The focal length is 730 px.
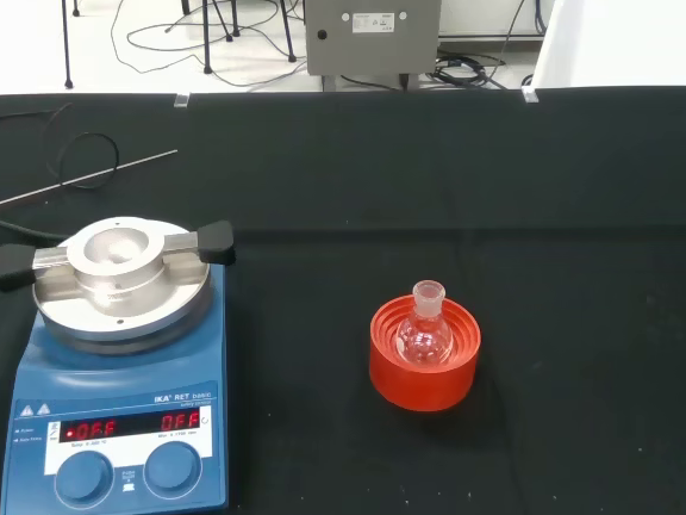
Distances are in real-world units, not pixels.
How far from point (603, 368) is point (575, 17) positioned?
5.072 ft

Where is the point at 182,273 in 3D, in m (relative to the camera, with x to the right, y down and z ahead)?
(-0.135, 0.014, 0.613)

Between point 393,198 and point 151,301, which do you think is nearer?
point 151,301

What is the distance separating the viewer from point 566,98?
1.052 m

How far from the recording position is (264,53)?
9.332 ft

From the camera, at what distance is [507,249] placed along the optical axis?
30.96 inches

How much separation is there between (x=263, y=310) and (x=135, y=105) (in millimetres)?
461

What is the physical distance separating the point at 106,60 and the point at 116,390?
2466 millimetres

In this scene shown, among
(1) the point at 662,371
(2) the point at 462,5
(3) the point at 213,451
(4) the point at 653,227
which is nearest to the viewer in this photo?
(3) the point at 213,451

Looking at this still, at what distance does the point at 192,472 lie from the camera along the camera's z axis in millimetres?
527

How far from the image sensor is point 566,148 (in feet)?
3.111

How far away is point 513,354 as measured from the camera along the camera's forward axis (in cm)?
67.0

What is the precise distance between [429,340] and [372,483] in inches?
4.98

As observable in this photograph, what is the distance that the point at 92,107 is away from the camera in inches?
40.05

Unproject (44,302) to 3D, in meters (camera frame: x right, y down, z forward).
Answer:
(-0.241, 0.036, 0.594)

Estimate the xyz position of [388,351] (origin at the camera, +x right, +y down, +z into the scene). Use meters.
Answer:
(0.039, 0.080, 0.617)

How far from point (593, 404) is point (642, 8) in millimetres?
1410

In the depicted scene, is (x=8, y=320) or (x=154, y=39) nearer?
(x=8, y=320)

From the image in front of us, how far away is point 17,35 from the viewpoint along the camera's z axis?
2.901 metres

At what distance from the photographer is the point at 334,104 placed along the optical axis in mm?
1033

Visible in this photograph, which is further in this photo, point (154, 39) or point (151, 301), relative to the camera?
point (154, 39)

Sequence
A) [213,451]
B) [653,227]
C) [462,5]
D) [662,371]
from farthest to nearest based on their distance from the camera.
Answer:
1. [462,5]
2. [653,227]
3. [662,371]
4. [213,451]

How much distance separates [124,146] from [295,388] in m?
0.465
